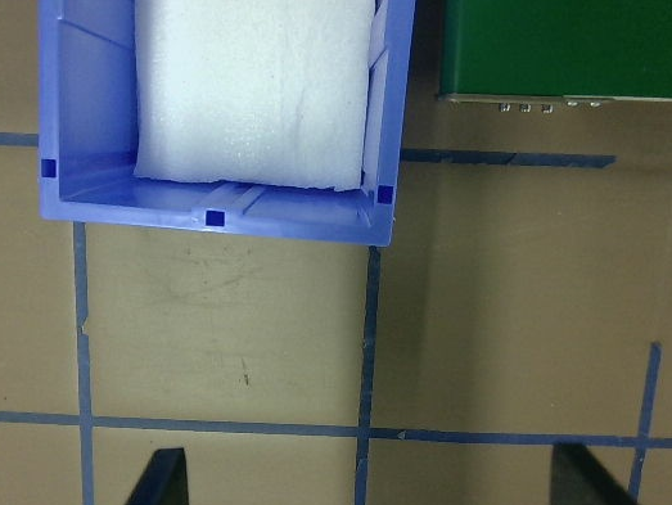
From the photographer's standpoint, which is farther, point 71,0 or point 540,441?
point 540,441

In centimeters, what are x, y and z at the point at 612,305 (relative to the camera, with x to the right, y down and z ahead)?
(22.7, 4.3, 49.7)

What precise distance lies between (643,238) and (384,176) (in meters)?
0.269

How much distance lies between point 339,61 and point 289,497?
1.216 feet

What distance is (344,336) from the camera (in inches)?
19.58

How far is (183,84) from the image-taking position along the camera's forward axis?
16.49 inches

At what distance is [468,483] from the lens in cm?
52.8

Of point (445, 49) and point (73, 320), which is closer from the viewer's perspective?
point (445, 49)

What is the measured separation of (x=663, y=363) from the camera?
0.508 meters

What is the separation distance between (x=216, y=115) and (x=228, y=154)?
0.029 meters

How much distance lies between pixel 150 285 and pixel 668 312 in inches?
16.81

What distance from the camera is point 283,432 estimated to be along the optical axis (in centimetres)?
51.4

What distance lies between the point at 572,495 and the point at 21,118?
18.31 inches

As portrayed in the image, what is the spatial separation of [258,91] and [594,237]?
288 mm

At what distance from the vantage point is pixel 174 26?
0.411 meters

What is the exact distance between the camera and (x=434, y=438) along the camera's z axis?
0.518 metres

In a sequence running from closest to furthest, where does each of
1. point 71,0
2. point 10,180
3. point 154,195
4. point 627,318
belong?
point 71,0 < point 154,195 < point 10,180 < point 627,318

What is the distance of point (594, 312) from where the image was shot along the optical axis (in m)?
0.498

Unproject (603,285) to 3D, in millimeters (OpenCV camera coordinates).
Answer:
(218, 27, 493)

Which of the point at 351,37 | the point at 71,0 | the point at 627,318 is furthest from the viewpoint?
the point at 627,318

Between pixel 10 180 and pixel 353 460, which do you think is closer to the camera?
pixel 10 180

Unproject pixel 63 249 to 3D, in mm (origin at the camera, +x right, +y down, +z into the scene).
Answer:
(-221, -2, 477)

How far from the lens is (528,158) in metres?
0.470
